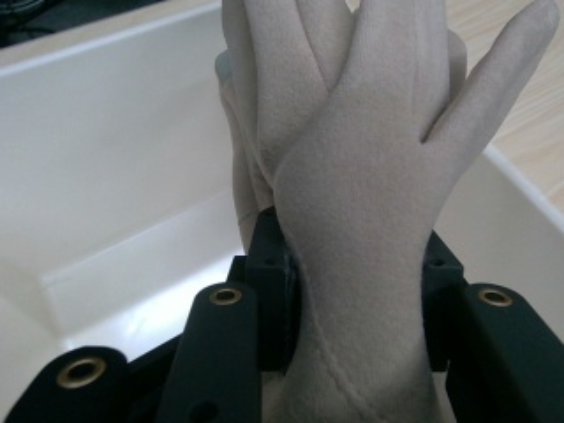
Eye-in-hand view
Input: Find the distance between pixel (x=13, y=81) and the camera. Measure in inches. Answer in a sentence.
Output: Seen from the camera, pixel (x=13, y=81) lies at a depth of 7.0 inches.
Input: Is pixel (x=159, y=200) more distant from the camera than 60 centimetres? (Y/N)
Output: N
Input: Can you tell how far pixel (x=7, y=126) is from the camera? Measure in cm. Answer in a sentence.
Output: The distance from the camera to pixel (x=7, y=126) is 19.0 centimetres.
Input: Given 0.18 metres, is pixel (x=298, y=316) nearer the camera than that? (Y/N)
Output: Y
